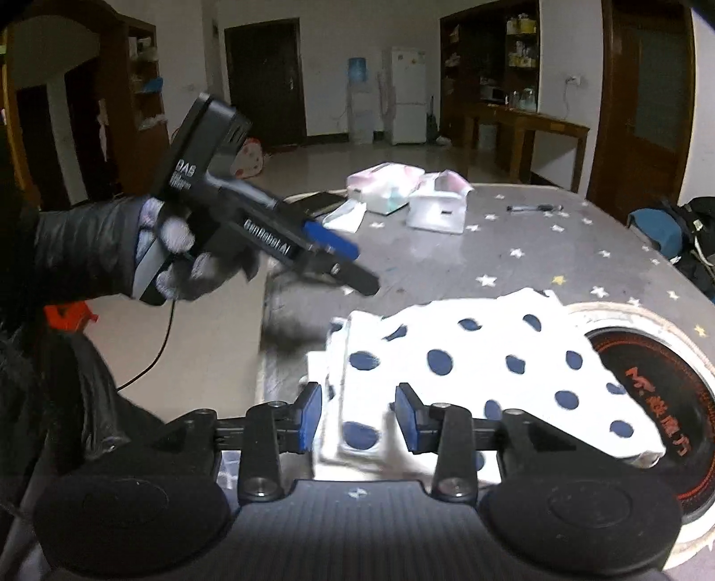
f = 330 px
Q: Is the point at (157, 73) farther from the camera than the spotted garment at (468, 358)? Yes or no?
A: Yes
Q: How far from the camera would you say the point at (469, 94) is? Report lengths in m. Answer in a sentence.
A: In camera coordinates, the point at (469, 94) has a depth of 3.43 m.
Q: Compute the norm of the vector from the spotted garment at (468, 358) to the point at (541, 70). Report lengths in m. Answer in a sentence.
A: distance from the spotted garment at (468, 358) to the point at (541, 70) is roughly 3.21 m
